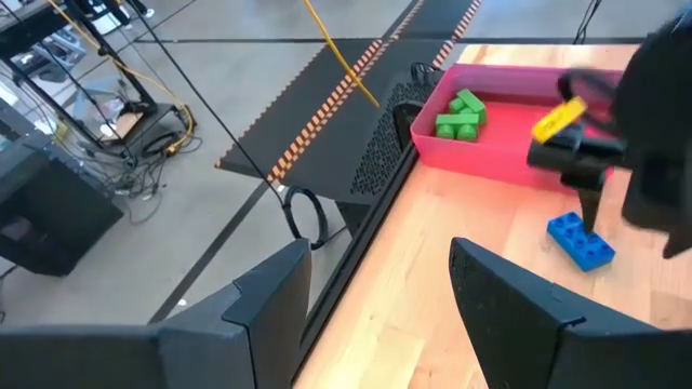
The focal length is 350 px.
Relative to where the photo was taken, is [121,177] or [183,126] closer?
[121,177]

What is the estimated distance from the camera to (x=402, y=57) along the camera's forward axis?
92.54 inches

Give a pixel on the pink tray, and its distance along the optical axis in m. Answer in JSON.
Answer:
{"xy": [492, 162], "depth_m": 0.461}

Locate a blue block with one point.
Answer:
[581,240]

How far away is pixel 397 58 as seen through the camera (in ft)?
7.788

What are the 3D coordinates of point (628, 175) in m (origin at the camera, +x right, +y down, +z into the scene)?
(0.352, -0.028, 0.436)

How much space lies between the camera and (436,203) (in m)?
0.487

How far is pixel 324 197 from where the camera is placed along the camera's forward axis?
1.710 meters

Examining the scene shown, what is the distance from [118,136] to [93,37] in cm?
62.4

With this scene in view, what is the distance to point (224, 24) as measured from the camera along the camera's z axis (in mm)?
3891

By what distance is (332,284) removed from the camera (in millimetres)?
426

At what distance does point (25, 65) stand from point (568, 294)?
3237 mm

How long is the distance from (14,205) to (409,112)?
2025 mm

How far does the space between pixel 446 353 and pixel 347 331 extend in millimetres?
110

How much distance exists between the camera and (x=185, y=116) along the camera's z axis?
8.502ft

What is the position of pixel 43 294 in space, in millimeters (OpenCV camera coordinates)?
(-1622, 514, 1841)

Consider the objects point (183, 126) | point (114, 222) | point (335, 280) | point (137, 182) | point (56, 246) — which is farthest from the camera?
point (183, 126)

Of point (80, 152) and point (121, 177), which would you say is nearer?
point (121, 177)

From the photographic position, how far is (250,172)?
80.18 inches
